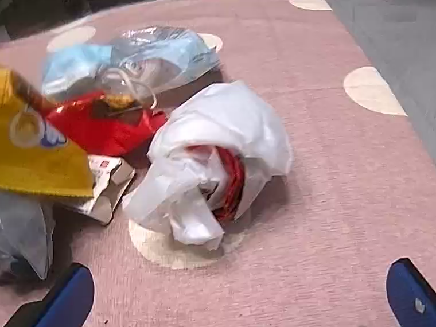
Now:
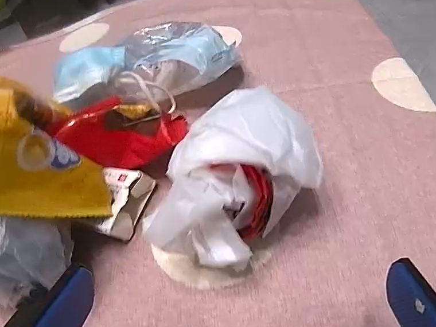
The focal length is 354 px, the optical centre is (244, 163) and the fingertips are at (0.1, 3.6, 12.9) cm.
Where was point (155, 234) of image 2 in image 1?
[134, 210]
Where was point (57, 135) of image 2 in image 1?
[47, 117]
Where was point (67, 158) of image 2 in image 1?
[56, 138]
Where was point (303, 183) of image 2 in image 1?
[273, 168]
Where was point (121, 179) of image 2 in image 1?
[103, 165]
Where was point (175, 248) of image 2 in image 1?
[153, 224]
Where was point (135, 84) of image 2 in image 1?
[120, 81]
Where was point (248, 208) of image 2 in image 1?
[221, 190]
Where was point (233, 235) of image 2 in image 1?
[207, 214]
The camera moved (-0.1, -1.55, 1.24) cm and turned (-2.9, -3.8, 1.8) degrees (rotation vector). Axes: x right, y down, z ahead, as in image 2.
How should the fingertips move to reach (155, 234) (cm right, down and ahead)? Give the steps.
In image 1: (134, 210)
Lens distortion: small
With the camera's turn undone = (134, 210) rotated by (2.9, 3.8, -1.8) degrees = (161, 194)
Shift in y = 194 - 234 = -40 px
Pixels from centre = 194 - 163 = 31 px
Depth = (focal length * move down - pixels from centre * move ahead) / shift = (354 * (-1.55) - 31 * 1.24) / (-40) = (-548.7 - 38.44) / (-40) = -587.14 / (-40) = 14.7 cm
Right of the camera = (x - centre x) * depth / focal length = (155 - 244) * 14.7 / 354 = -3.7 cm
Down from the camera = (y - centre y) * depth / focal length = (234 - 163) * 14.7 / 354 = 2.9 cm
Offset = (right, down, depth) - fingertips = (-3.7, 2.9, 14.7) - (0.1, 3.6, 12.9) = (-3.8, -0.7, 1.8) cm
Is that point where the fingertips would close? no
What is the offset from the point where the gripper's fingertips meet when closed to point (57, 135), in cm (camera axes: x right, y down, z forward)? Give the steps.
In image 1: (47, 117)
Lens distortion: significant, but it mostly cancels in the depth
With the camera's turn undone = (47, 117) rotated by (2.9, 3.8, -1.8) degrees = (74, 106)
Shift in y = 106 - 135 = -29 px
Pixels from centre = 106 - 163 = -57 px
Depth = (focal length * move down - pixels from centre * move ahead) / shift = (354 * (-1.55) - (-57) * 1.24) / (-29) = (-548.7 - (-70.68)) / (-29) = -478.02 / (-29) = 16.5 cm
Right of the camera ≈ -9.7 cm
Down from the camera ≈ -1.4 cm
Offset = (right, down, depth) - fingertips = (-9.7, -1.4, 16.5) - (0.1, 3.6, 12.9) = (-9.8, -5.0, 3.6) cm
Is that point where the fingertips would close? no
